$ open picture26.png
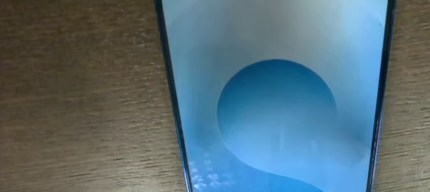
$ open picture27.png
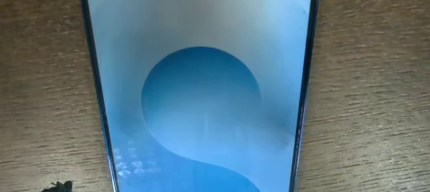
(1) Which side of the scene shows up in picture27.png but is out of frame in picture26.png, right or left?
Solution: Right
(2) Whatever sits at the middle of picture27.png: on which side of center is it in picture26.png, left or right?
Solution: Right
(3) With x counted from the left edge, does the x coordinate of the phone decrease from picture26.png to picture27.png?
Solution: Yes
